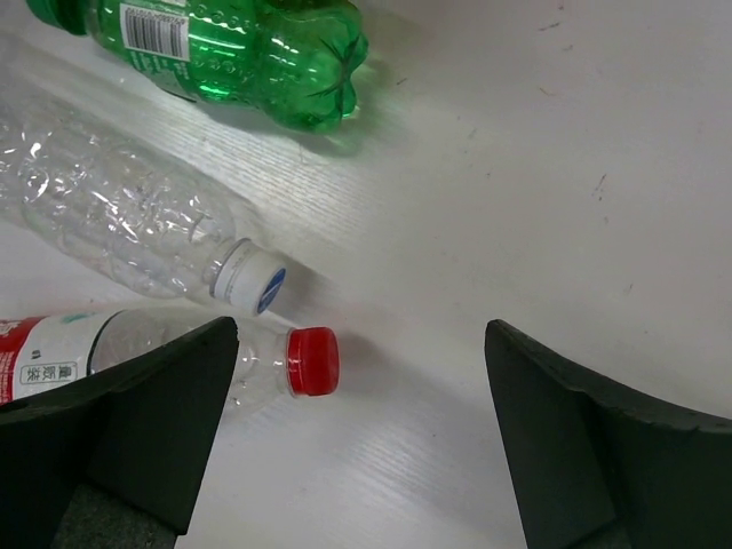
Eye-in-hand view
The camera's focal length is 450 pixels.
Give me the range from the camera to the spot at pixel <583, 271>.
About 0.230 metres
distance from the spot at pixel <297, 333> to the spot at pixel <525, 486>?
About 0.125 metres
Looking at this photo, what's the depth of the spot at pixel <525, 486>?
About 0.109 metres
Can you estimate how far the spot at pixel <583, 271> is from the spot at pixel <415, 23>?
About 0.156 metres
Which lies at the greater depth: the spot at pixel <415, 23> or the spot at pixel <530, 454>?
The spot at pixel <415, 23>
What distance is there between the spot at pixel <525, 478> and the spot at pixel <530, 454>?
About 0.009 metres
